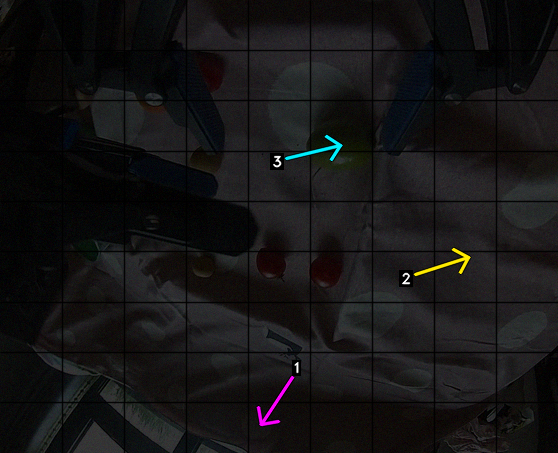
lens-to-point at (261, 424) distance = 0.426 m.
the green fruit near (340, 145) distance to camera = 0.135 m.
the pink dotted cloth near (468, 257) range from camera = 0.168 m.
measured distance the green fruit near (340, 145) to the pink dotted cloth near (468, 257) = 0.143 m.
